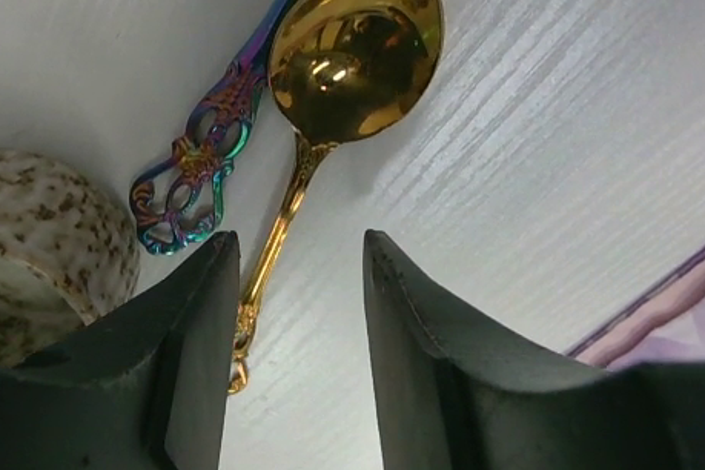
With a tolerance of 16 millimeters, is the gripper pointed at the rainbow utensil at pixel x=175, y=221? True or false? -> False.
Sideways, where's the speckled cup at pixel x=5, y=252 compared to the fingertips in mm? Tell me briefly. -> For the speckled cup at pixel x=5, y=252: 61 millimeters to the left.
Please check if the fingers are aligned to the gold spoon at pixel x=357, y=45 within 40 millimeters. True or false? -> False.
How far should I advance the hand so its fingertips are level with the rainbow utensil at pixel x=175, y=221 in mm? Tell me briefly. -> 14 millimeters along the approach axis.
